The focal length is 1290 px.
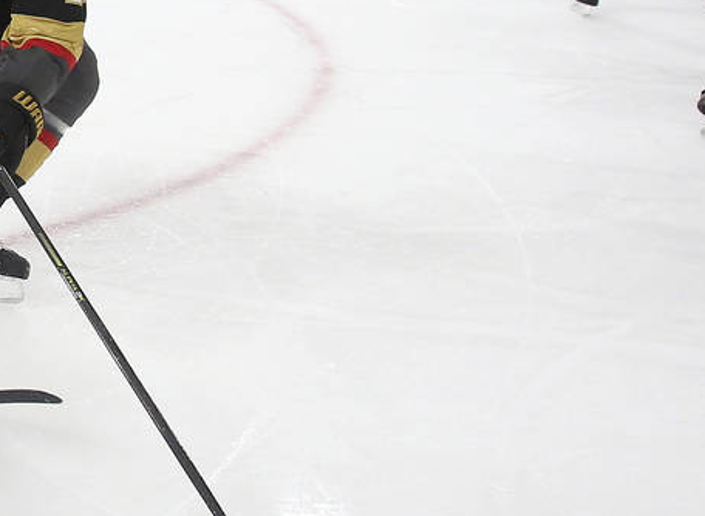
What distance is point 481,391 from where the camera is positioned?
1774 millimetres

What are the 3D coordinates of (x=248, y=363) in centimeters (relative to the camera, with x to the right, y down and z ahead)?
(-15, 15, 182)

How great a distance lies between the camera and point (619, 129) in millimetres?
3022

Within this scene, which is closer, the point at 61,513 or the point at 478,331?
the point at 61,513

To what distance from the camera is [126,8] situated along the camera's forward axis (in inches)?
164

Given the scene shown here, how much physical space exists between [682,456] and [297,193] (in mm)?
1115

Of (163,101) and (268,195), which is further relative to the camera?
(163,101)

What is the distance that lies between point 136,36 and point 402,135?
1.19 m

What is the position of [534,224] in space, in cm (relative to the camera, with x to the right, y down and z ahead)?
(34, -6, 241)

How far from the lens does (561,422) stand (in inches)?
66.8

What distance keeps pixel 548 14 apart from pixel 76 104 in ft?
8.24

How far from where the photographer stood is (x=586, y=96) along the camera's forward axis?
3.30 m

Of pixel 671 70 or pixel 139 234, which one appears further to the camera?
pixel 671 70

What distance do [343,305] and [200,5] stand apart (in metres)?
2.44

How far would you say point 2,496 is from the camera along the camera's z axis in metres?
1.48

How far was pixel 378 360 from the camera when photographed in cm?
185

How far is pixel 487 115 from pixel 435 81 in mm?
337

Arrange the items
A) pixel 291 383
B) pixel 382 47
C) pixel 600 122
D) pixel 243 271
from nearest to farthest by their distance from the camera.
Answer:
pixel 291 383 < pixel 243 271 < pixel 600 122 < pixel 382 47

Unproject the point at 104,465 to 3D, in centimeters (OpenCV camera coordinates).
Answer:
(-29, 25, 155)

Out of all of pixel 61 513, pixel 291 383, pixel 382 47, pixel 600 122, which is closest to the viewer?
pixel 61 513

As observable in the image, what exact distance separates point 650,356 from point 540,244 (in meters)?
0.46

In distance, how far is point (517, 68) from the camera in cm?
357

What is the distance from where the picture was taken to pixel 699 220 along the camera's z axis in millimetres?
2455
